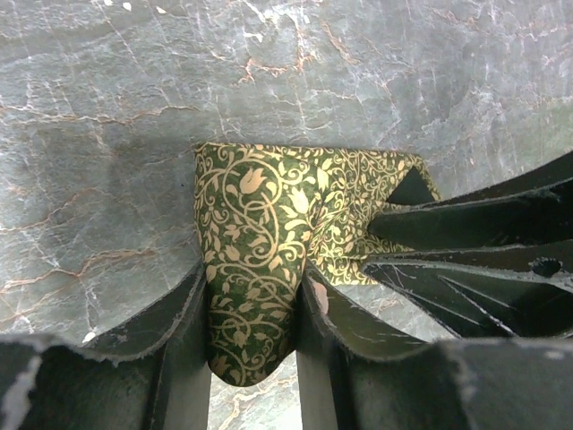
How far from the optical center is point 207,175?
112 mm

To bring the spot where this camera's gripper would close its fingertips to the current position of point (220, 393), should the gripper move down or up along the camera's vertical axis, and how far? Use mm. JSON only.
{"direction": "down", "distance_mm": 67}

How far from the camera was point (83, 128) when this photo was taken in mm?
143

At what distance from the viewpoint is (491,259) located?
6.79 inches

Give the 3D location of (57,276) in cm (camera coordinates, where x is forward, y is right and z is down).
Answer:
(14.0, -8.7, 2.3)

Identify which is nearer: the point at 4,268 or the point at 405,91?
the point at 4,268

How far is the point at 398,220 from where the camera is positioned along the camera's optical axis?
0.216m

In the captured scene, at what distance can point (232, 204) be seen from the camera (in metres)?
0.106

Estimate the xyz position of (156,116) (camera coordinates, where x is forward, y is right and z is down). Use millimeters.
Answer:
(158, -55, -41)

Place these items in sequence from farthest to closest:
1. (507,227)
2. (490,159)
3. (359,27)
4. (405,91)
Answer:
(490,159), (405,91), (359,27), (507,227)

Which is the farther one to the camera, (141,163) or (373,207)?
(373,207)

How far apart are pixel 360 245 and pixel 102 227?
133 millimetres

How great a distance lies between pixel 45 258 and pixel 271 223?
93 millimetres

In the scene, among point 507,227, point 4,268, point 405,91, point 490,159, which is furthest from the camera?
point 490,159

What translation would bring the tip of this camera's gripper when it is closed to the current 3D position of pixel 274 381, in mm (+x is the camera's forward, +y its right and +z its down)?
(53, 6, 68)

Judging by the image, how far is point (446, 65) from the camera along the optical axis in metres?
0.265

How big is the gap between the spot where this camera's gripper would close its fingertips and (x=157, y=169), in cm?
5.8

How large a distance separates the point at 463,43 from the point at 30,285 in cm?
29.5

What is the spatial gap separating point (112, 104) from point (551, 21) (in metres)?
0.371

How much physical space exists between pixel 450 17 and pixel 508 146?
114 mm

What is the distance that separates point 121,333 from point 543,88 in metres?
0.390

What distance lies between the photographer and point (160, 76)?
158 mm

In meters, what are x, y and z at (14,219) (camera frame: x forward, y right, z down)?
(0.131, -0.098, 0.002)

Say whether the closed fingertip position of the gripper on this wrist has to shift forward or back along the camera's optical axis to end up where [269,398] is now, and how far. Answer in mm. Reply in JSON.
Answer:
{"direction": "forward", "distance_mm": 51}

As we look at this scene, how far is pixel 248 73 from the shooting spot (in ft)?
0.594

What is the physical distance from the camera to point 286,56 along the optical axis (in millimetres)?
193

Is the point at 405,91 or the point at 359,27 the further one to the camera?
the point at 405,91
